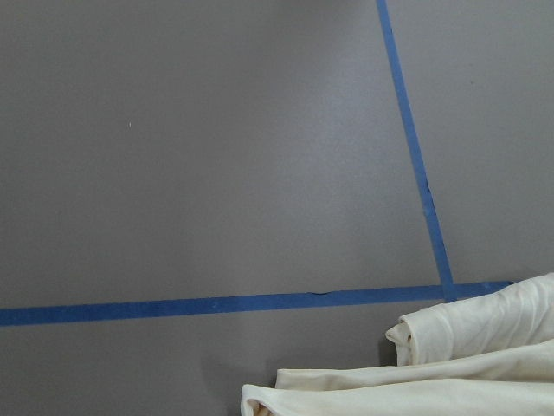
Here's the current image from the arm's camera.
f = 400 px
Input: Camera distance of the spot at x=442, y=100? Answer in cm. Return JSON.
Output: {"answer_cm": 35.3}
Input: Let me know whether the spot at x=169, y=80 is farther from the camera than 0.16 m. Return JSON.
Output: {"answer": true}
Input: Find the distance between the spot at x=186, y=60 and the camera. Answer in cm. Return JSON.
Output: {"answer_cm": 32.2}
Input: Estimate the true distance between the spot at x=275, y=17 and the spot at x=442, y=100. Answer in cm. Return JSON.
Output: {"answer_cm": 16.4}
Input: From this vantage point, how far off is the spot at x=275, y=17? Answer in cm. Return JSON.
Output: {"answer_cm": 35.5}
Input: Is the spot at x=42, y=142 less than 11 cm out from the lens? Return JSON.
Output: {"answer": false}
